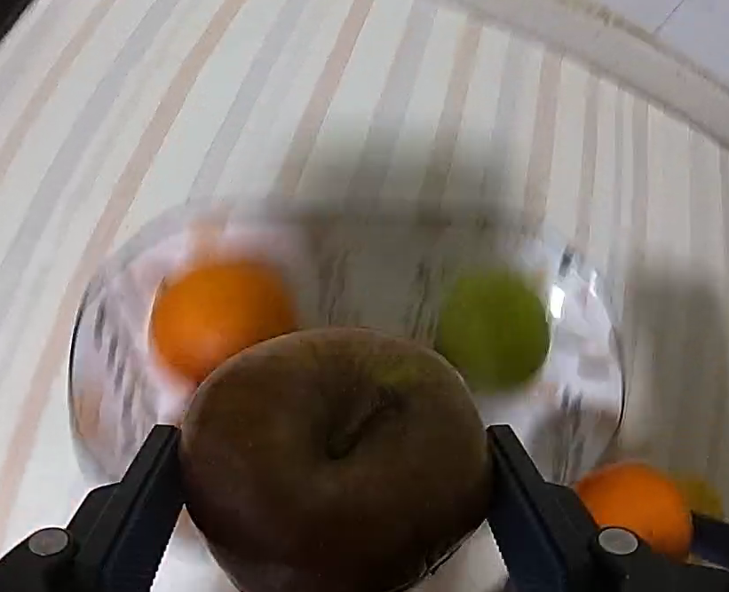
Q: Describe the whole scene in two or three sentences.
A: A black two-fingered gripper holds a dark, brownish apple-like fruit close to the camera. Below it is a clear dish with an orange fruit and a round green one, all on a cloth with pale stripes. Another orange fruit sits outside the dish at the lower right, with something yellowish partly visible behind it.
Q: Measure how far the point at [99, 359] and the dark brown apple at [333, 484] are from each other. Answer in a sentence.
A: The distance is about 18.2 centimetres.
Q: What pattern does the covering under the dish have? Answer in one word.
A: Stripes
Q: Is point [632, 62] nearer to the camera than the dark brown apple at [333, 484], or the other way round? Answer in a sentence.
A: It's the dark brown apple at [333, 484].
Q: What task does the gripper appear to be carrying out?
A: It appears to be moving a piece of fruit into or out of a clear dish.
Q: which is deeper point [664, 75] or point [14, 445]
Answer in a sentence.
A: Point [664, 75] lies farther out.
